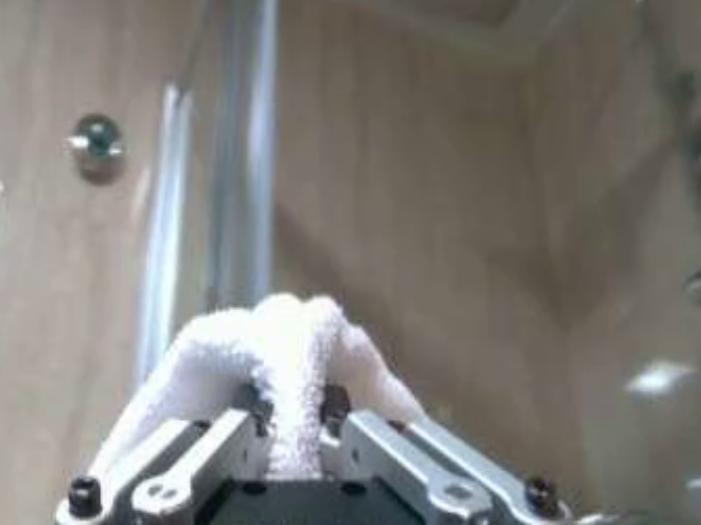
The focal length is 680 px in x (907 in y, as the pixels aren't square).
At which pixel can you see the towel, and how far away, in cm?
(277, 369), 20.9 cm

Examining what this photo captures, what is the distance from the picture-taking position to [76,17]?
1271mm

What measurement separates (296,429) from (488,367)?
1.195m

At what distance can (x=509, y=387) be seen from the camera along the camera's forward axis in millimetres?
1354

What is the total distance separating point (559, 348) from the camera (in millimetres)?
1446

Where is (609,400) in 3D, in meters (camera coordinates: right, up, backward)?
(0.460, -0.183, -1.329)

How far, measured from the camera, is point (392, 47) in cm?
158.9

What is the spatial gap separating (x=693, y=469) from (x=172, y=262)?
85.7 centimetres

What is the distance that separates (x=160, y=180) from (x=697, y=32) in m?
0.967

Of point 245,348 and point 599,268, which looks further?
point 599,268

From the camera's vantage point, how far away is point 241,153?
0.765m

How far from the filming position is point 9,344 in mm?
1000

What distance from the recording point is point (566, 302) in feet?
4.807

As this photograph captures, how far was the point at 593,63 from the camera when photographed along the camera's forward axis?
1.495 m

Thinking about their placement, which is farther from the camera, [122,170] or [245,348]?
[122,170]

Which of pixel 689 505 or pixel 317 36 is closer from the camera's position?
pixel 689 505

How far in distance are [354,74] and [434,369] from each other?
1.697 feet

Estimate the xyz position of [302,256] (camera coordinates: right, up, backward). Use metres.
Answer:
(-0.093, 0.010, -1.268)
